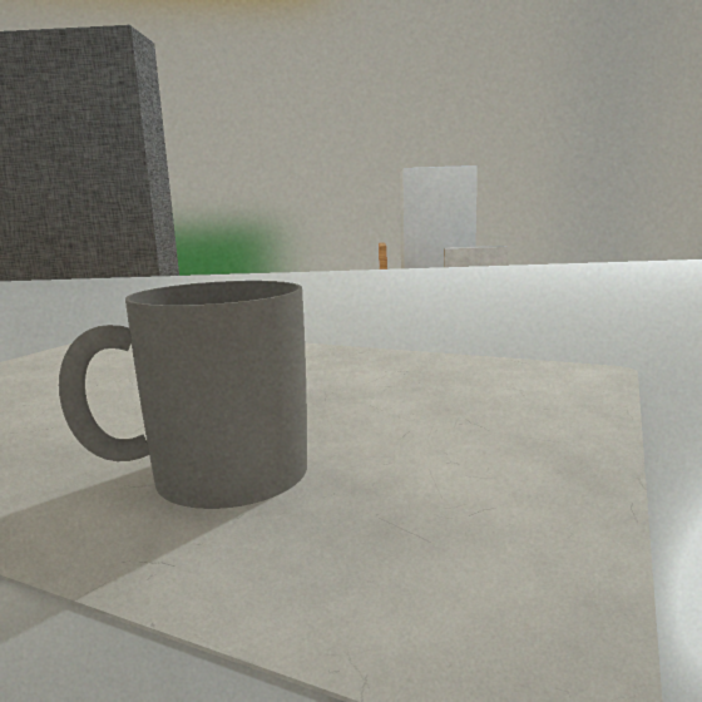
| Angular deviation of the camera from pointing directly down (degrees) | 76 |
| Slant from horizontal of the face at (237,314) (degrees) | 90 |
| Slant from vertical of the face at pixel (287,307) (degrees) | 0 |
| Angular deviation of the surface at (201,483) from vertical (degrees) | 3 |
